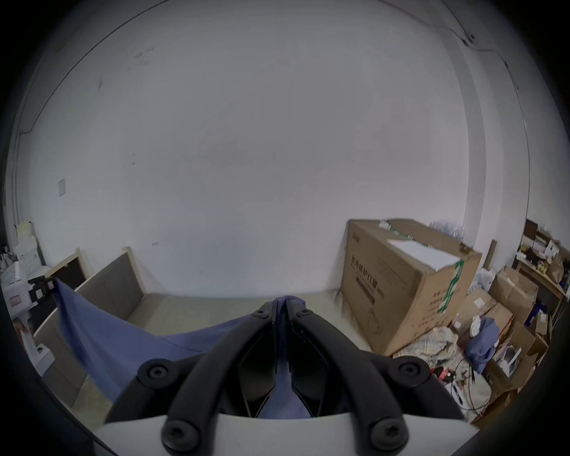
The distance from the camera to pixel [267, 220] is 949 millimeters.
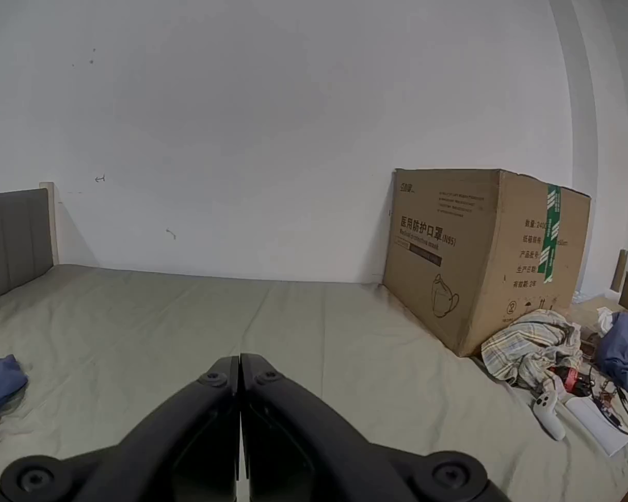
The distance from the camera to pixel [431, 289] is 928 millimeters.
